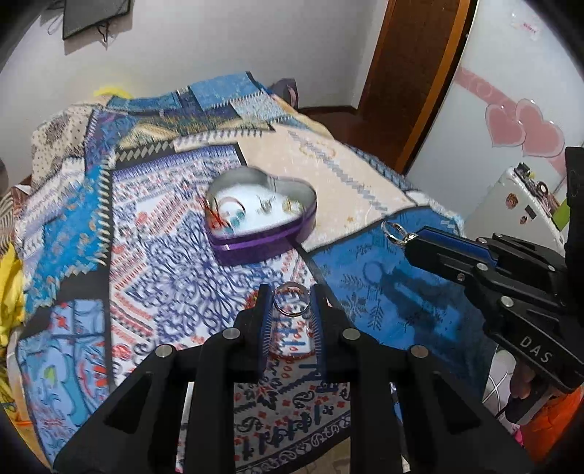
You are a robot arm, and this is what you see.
Can you see whether the surface at (215, 94) or the surface at (326, 73) is farther from the camera?
(1) the surface at (326, 73)
(2) the surface at (215, 94)
1
Can you see whether the surface at (299, 207) or the surface at (137, 132) is farther from the camera?
(1) the surface at (299, 207)
(2) the surface at (137, 132)
2
Can you see whether the surface at (357, 335) or the surface at (375, 307) is farther from the camera?
(1) the surface at (357, 335)
(2) the surface at (375, 307)
2
